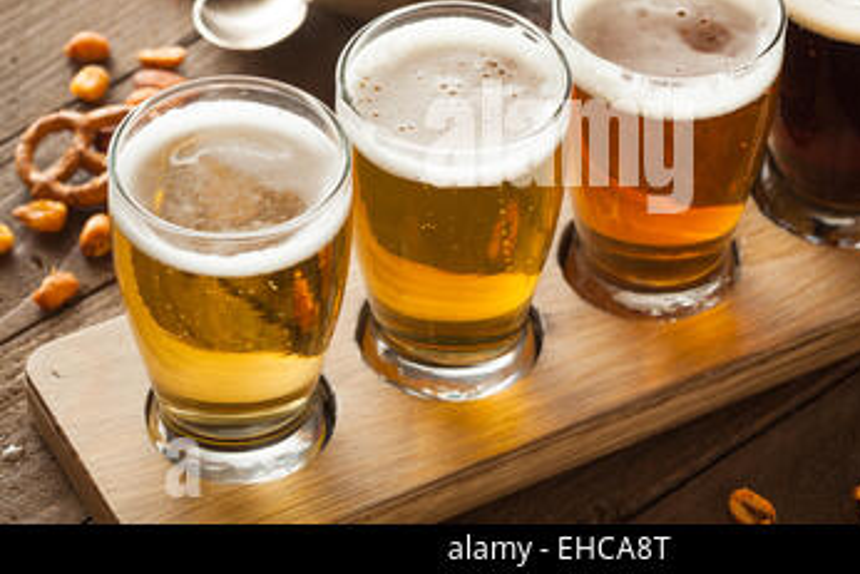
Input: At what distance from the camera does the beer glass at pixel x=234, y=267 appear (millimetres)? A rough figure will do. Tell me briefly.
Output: Looks like 613 millimeters.
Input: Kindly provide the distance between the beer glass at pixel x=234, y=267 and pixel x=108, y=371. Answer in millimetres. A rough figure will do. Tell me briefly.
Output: About 93 millimeters, straight-line.
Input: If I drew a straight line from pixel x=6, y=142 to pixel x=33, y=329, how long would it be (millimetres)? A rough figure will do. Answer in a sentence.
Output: My estimate is 77 millimeters.
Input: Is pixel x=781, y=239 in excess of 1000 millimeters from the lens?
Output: No.
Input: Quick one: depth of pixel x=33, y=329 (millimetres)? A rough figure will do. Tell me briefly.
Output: About 725 millimeters.
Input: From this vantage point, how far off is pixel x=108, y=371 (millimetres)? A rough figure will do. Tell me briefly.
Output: Around 689 millimeters.
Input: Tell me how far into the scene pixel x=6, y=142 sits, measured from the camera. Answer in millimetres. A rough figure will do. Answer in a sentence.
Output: Pixel x=6, y=142 sits about 777 millimeters away.
